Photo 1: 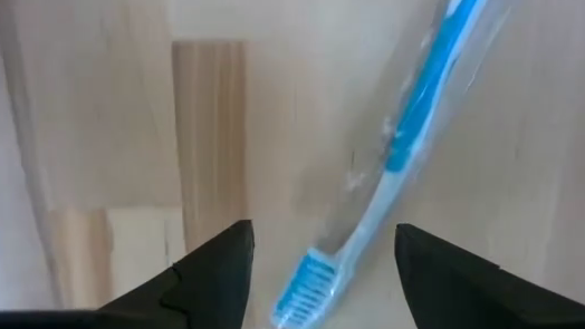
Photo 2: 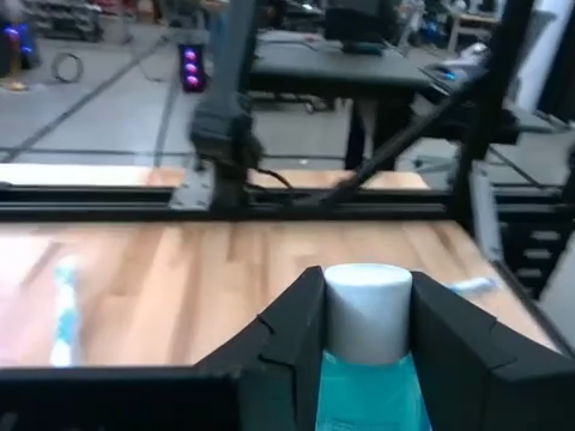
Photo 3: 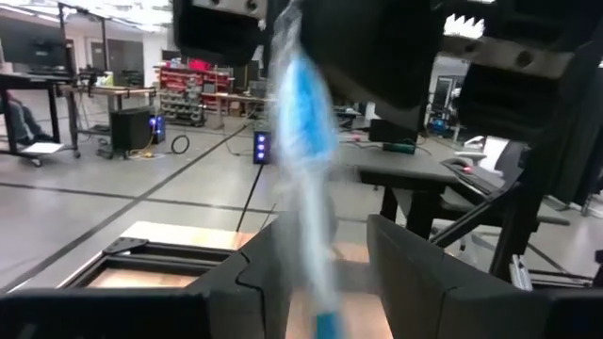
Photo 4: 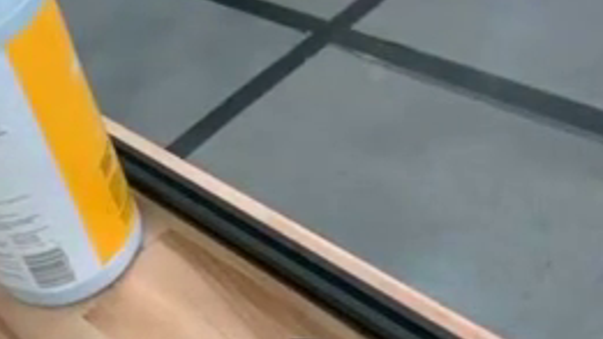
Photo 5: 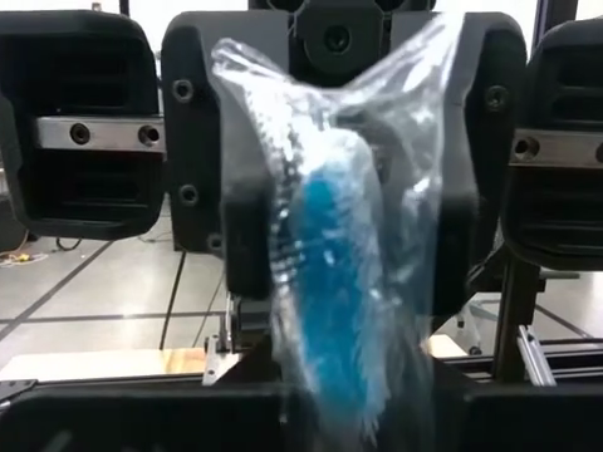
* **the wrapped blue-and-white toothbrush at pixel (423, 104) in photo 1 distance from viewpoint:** 11.0 cm
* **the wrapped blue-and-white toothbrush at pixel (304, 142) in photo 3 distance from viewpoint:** 6.8 cm
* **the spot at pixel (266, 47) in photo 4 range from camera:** 214.4 cm
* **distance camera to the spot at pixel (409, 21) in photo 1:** 11.1 cm
